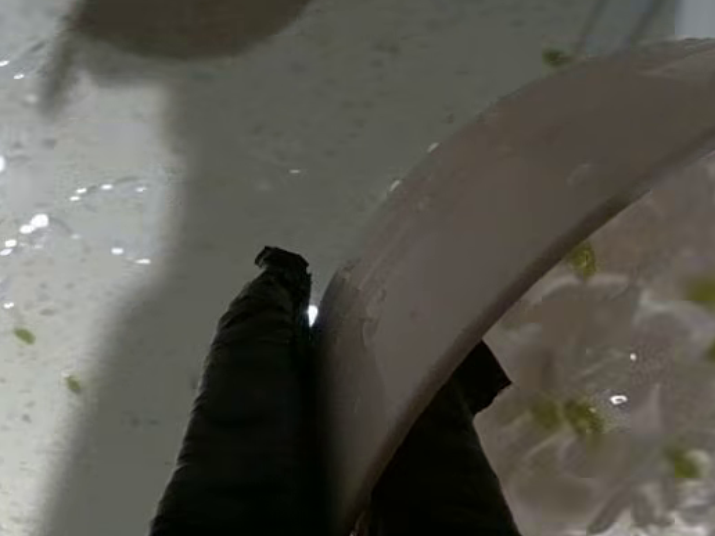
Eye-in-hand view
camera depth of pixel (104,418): 320 mm
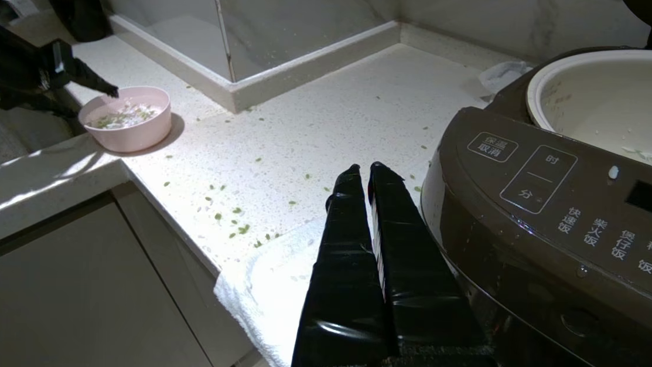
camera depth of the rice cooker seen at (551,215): 167 mm
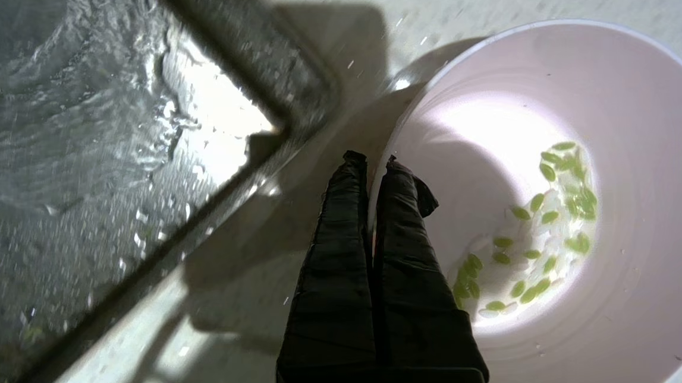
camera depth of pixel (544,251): 172 mm
